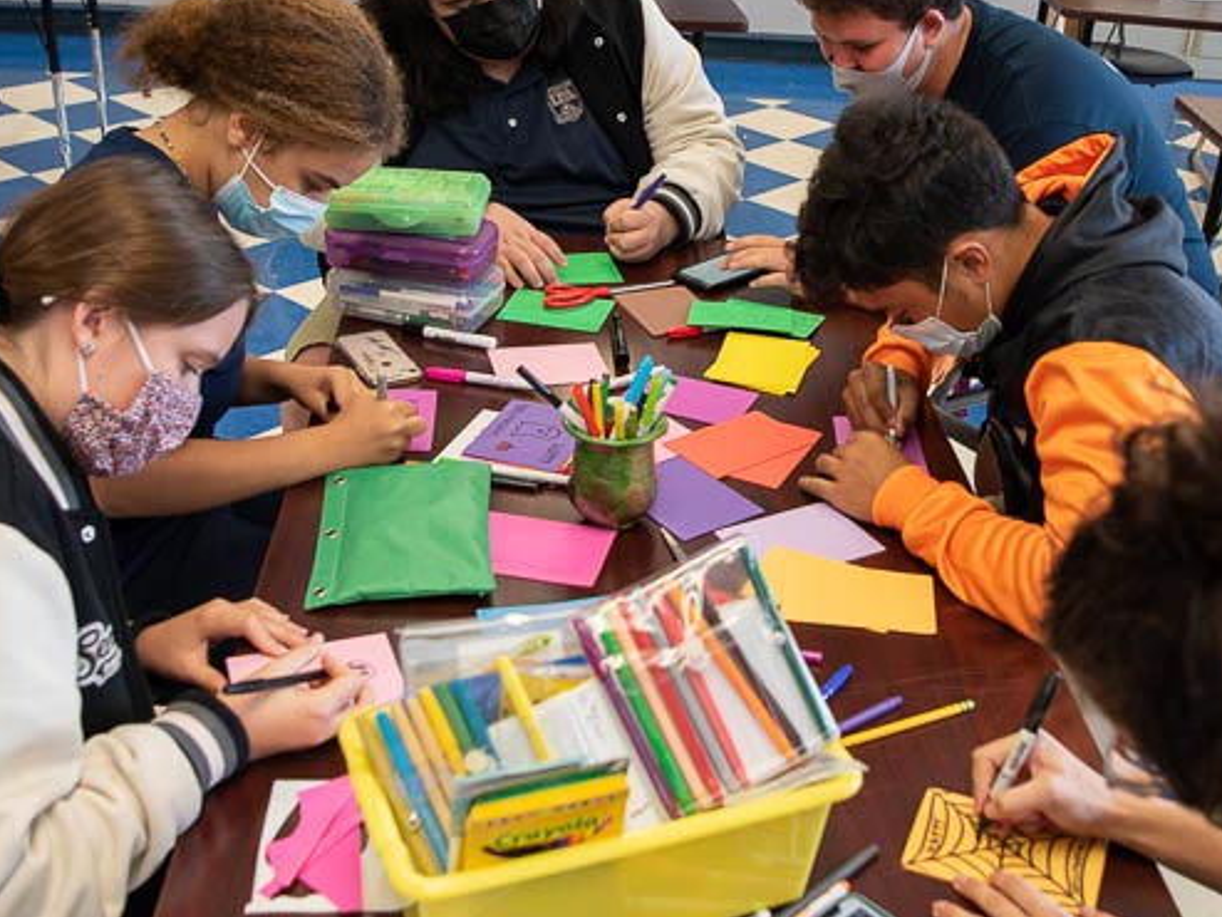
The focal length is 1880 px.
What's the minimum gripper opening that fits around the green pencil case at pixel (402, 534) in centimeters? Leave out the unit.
14

